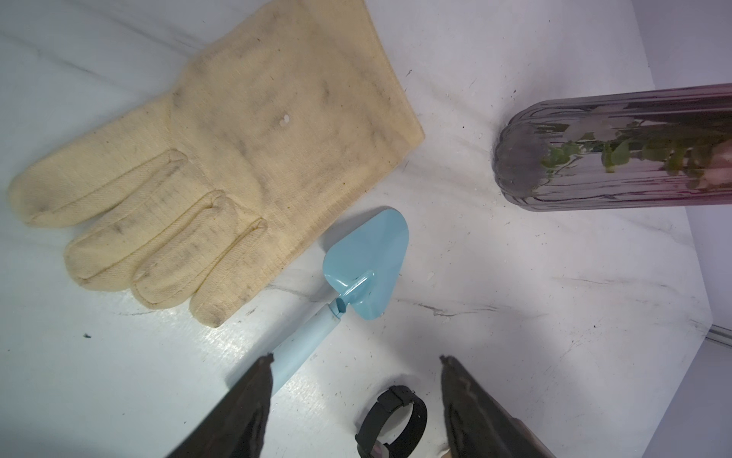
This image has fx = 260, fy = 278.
> Up or down in the image to point at the cream glove?
Needs to go up.
> Work out how far the gripper fingertips are from the pale blue trowel.
11.0cm in a straight line.
> The cream glove sideways from the fingers: how far?
9.1cm to the left to line up with the cream glove.
> The cream glove: still ahead of the fingertips after they advance 26cm in the direction they face?
No.
